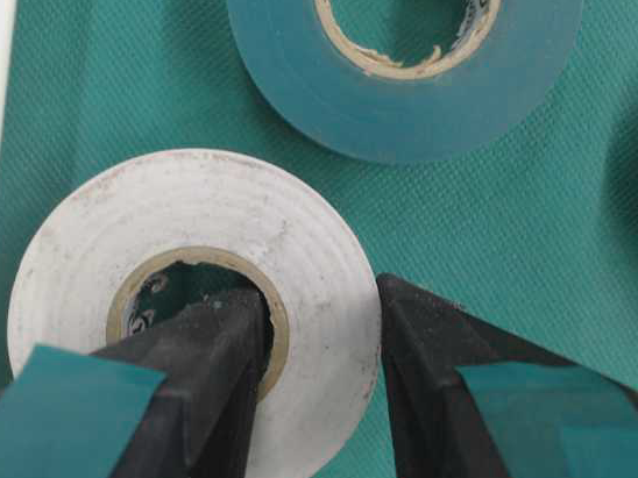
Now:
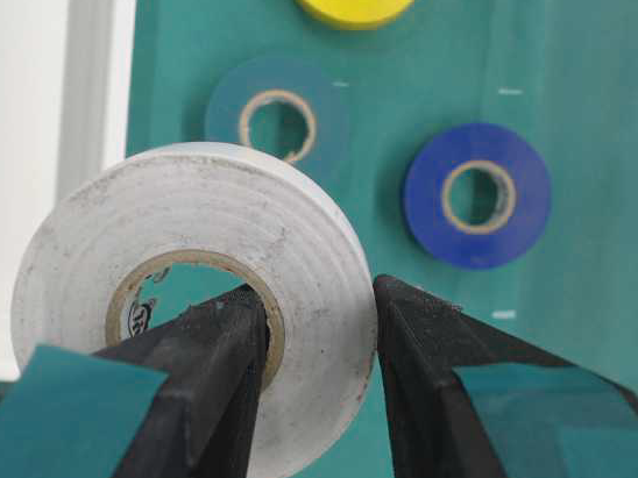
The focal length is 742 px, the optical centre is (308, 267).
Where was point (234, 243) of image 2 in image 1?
moved
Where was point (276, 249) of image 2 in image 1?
moved
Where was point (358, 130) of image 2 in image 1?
[582, 13]
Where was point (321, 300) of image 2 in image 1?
moved
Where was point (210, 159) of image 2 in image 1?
moved
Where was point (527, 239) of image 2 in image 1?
out of view
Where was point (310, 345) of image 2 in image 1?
moved
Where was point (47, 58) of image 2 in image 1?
out of view
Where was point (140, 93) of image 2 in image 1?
out of view
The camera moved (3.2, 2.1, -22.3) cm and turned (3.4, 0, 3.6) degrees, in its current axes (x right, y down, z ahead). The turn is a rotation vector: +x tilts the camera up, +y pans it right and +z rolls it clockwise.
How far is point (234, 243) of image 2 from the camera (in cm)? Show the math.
In image 1: it moved, so can't triangulate
Depth ≈ 14.1 cm
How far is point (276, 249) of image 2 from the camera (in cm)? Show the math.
In image 1: it moved, so can't triangulate
Depth ≈ 14.2 cm
